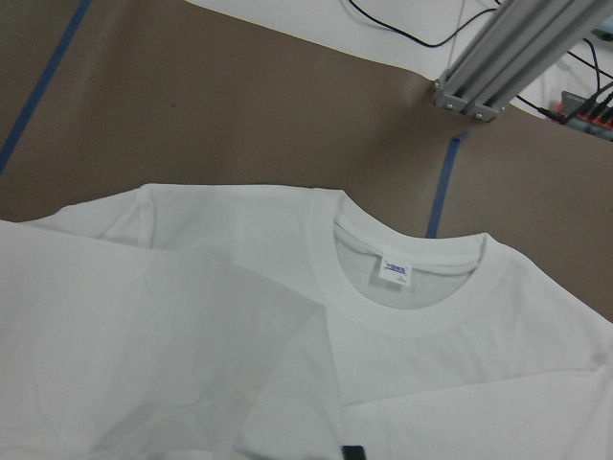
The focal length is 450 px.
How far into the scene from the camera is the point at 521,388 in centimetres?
40.6

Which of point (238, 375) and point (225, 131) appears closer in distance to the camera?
point (238, 375)

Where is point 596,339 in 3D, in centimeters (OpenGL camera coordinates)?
(28.0, -10.4, -43.0)

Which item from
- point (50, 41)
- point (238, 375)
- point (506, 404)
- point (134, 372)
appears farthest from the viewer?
point (50, 41)

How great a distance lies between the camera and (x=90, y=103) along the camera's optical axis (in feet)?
1.370

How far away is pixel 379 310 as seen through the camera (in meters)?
0.408

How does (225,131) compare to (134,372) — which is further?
(225,131)

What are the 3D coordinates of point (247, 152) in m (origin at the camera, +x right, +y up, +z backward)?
(-0.057, 0.076, -0.427)

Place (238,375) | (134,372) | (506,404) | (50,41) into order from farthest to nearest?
(50,41)
(506,404)
(134,372)
(238,375)

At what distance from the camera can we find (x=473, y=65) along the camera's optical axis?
1.321ft

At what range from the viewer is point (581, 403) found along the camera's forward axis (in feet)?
1.347

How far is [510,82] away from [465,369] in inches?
10.48

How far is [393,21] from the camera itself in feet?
1.994

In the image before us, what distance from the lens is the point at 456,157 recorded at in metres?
0.456

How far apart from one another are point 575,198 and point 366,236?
23.0cm

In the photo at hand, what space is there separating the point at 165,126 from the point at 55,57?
0.125m

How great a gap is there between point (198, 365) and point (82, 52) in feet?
1.041

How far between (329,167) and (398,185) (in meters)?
0.072

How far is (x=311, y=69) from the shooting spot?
1.497 feet

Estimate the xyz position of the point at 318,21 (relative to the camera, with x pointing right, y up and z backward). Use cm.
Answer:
(1.5, 27.9, -58.9)

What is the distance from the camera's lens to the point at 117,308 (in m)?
0.378

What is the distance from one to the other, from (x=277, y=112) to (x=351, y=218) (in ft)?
0.421

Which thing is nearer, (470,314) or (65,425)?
(65,425)
